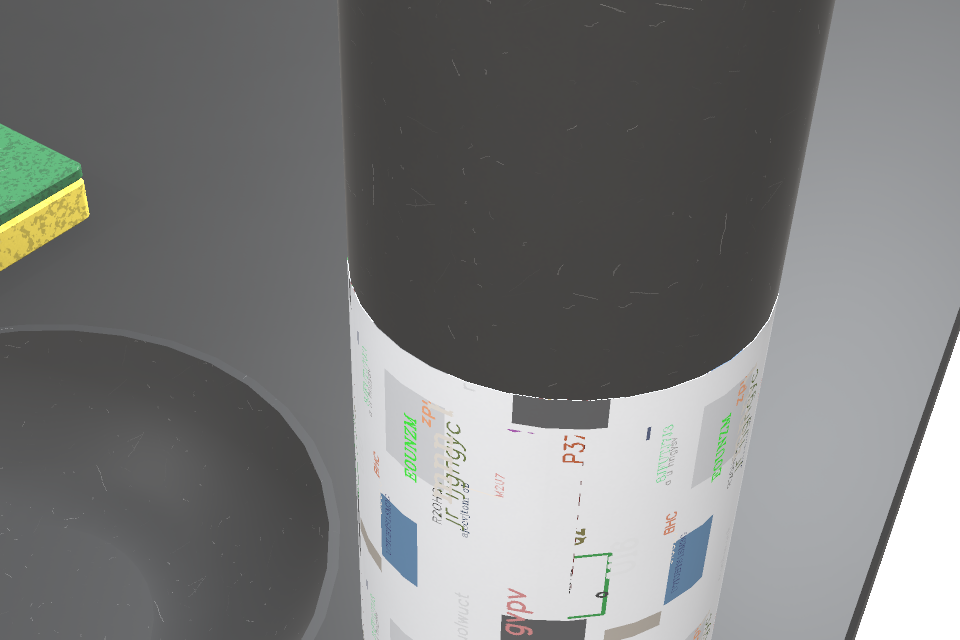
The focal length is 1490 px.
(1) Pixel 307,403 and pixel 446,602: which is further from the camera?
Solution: pixel 307,403
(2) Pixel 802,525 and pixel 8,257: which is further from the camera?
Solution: pixel 8,257
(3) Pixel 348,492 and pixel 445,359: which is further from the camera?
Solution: pixel 348,492
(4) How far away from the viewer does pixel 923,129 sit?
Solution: 637 millimetres
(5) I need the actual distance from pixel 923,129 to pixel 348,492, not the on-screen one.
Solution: 318 millimetres
